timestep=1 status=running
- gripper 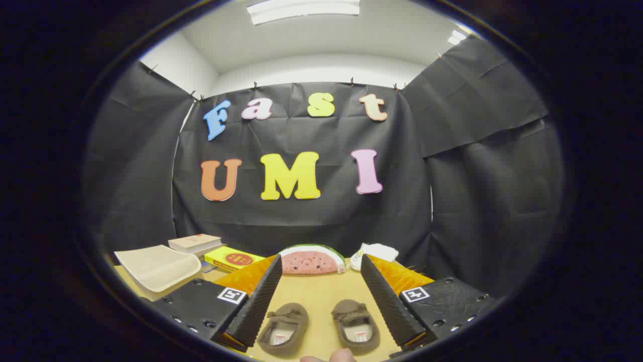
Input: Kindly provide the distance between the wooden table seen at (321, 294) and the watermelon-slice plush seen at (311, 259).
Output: roughly 18.3 cm
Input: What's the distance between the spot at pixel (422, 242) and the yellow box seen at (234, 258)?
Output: Looks like 111.6 cm.
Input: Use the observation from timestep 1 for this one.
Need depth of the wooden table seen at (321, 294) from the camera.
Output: Somewhere near 40.8 cm.
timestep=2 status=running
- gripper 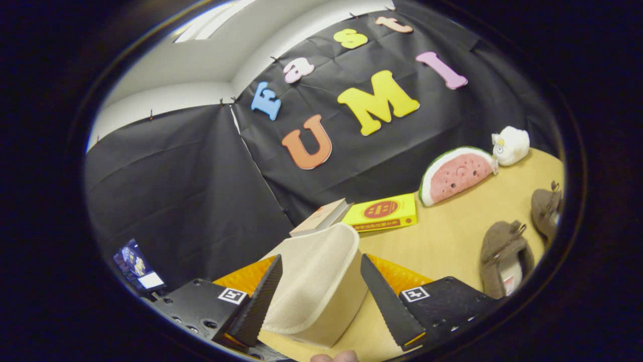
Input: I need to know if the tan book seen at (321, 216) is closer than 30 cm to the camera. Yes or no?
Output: no
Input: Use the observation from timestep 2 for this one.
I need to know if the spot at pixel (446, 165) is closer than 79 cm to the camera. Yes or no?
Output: yes
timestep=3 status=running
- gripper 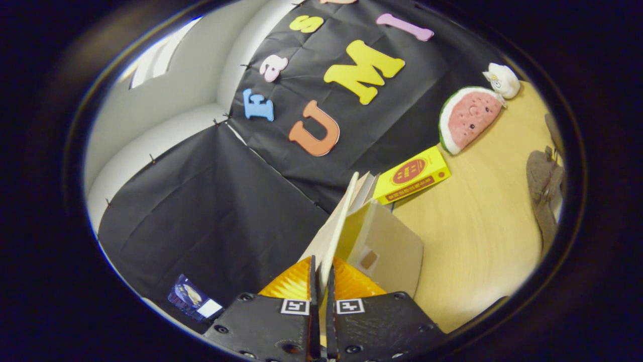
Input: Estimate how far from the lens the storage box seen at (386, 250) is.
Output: 19.8 cm or so.
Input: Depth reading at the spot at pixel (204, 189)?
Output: It's roughly 91.1 cm from the lens.
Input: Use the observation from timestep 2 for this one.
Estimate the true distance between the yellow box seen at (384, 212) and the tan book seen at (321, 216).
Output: ~25.4 cm
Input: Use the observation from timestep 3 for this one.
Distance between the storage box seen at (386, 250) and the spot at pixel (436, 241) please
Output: ~14.6 cm
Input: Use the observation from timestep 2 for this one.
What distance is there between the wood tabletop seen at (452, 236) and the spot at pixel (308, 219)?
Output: My estimate is 58.0 cm.
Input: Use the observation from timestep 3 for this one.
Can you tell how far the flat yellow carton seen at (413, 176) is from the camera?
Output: 44.1 cm.
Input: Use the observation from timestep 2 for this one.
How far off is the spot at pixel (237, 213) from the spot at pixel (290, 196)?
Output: The distance is about 40.8 cm.
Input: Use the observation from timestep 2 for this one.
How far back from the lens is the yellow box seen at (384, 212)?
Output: Somewhere near 50.5 cm.
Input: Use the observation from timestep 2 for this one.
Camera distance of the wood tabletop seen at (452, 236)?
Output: Close to 27.0 cm.
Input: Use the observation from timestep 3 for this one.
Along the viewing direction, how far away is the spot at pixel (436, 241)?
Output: 24.6 cm or so.
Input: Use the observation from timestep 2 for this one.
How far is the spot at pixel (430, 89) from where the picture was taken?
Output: I'd estimate 55.3 cm.
